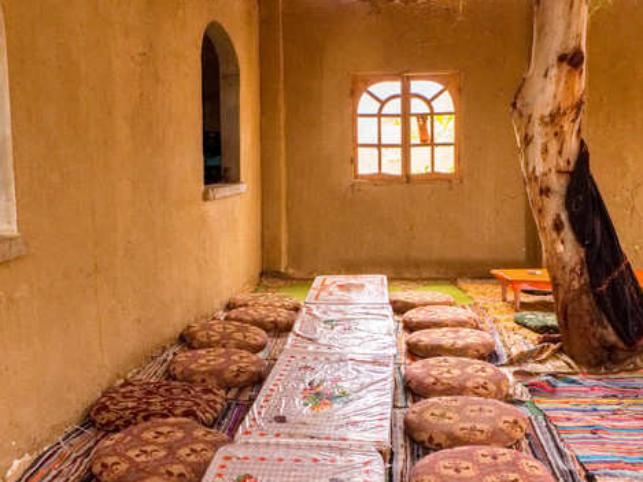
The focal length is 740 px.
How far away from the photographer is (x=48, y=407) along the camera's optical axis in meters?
3.43

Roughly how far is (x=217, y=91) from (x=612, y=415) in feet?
23.8

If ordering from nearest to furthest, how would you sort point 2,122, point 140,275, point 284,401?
1. point 2,122
2. point 284,401
3. point 140,275

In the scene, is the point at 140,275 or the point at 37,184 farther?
the point at 140,275

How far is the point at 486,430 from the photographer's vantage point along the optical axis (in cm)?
341

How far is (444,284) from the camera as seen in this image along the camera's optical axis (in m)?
8.02

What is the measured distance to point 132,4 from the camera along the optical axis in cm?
442

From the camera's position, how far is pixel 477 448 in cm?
320

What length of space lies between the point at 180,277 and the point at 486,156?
4090 mm

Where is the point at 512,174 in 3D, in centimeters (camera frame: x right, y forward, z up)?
(206, 810, 72)

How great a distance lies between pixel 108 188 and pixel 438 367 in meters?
2.15

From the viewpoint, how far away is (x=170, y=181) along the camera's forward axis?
515 centimetres

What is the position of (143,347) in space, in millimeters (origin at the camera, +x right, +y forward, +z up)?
(-1132, 4662, -675)

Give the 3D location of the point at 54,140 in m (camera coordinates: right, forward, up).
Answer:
(-1.27, 3.51, 0.48)

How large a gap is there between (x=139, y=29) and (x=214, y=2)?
73.2 inches

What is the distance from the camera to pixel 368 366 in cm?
435

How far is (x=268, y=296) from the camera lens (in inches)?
257

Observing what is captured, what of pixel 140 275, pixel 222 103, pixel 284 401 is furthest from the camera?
pixel 222 103

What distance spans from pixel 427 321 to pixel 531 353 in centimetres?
90

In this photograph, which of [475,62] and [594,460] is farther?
[475,62]

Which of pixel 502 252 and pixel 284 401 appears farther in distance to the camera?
pixel 502 252

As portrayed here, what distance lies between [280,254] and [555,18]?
14.5 feet

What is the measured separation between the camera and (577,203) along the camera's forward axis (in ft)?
15.1
